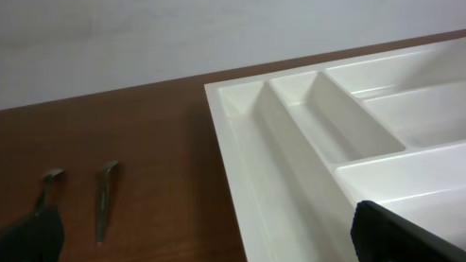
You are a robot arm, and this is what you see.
Q: Give the lateral move that would center the gripper on the tray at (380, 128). Round it.
A: Right 18 centimeters
Q: Suppose you drive the end effector forward by 10 centimeters. Would you still come up short of the tray? (Y/N)
A: Y
